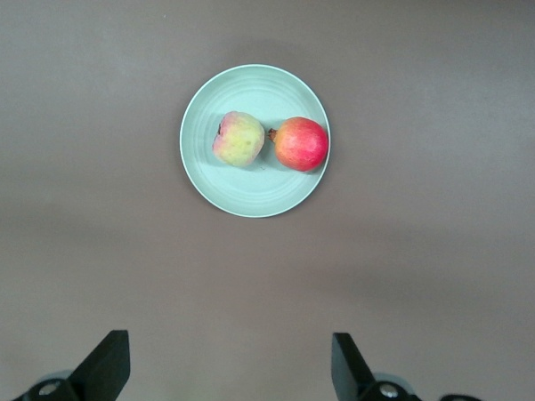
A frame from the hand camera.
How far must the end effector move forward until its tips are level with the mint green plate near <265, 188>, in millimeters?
around 396 mm

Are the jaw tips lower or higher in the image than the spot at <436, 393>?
higher

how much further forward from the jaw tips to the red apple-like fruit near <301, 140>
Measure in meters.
around 0.331 m

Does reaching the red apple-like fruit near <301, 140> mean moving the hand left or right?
right

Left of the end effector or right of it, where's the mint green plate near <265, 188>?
right

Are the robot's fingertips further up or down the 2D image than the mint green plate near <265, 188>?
down

